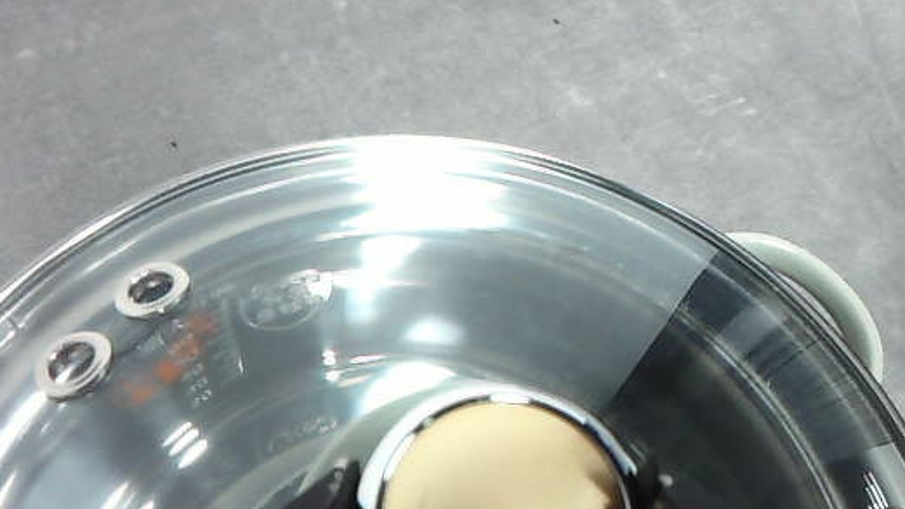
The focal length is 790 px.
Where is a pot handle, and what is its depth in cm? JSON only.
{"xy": [786, 256], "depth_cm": 24.7}
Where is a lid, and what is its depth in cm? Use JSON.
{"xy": [171, 376], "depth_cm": 20.7}
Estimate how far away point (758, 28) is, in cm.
48.3
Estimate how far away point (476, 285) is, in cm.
22.5
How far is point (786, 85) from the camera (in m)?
0.46
